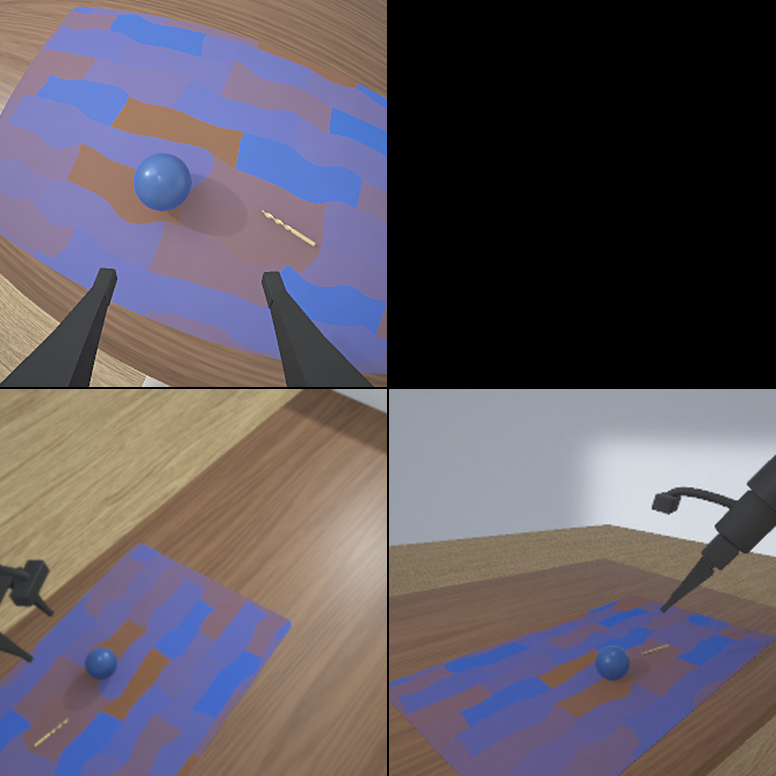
Distance of the ball at (162, 181) from camera < 40 centimetres? True or false?
True.

Guess how far pixel (136, 21) is from the lens. Tell me briefly.
The camera's distance to pixel (136, 21) comes out to 32.6 centimetres.

how far is the ball at (162, 181) from pixel (55, 156) in real life
Answer in a sentence.
Taking depth into account, pixel (55, 156) and the ball at (162, 181) are 16.4 centimetres apart.

how about pixel (71, 295), is it farther than 50 centimetres from the camera
True or false?
False.

